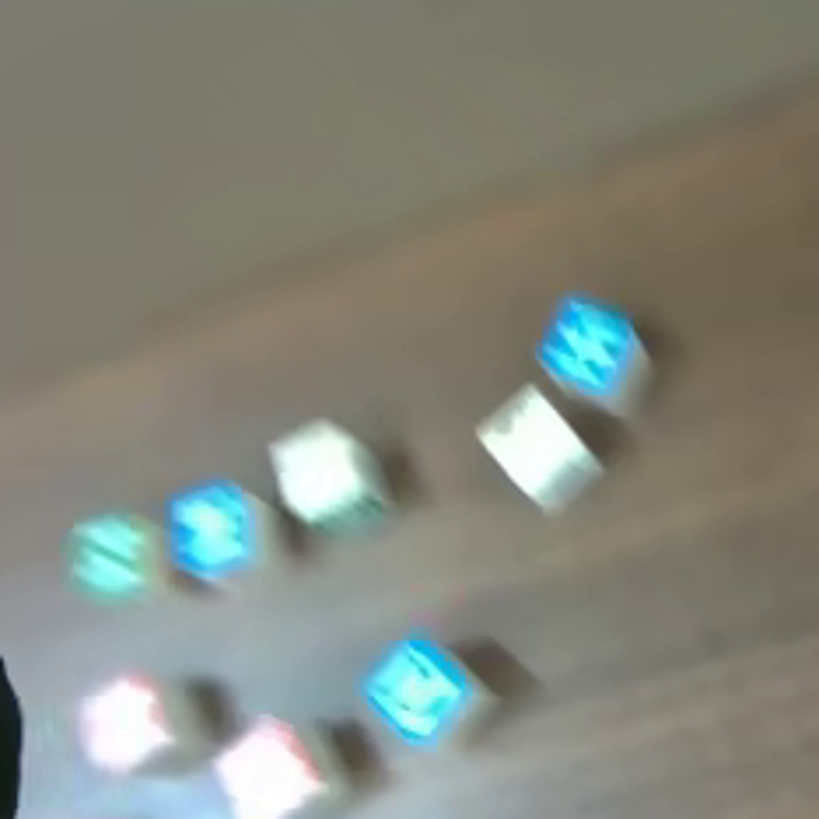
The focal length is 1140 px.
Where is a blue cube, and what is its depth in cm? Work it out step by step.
Position in the image: (589, 351)
Endpoints: (548, 329), (645, 377)
Span in pixels = √((645 − 548)² + (377 − 329)²) = 108 px
Actual span ≈ 4.6 cm
Distance from the camera = focal length × actual span ÷ span in pixels = 1140 × 4.6 ÷ 108 = 48.6 cm
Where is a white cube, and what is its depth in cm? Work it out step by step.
Position in the image: (526, 435)
Endpoints: (503, 406), (577, 495)
Span in pixels = √((577 − 503)² + (495 − 406)²) = 116 px
Actual span ≈ 4.8 cm
Distance from the camera = focal length × actual span ÷ span in pixels = 1140 × 4.8 ÷ 116 = 47.2 cm
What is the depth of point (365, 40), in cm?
44.6
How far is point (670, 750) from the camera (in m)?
0.419
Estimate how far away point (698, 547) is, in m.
0.449
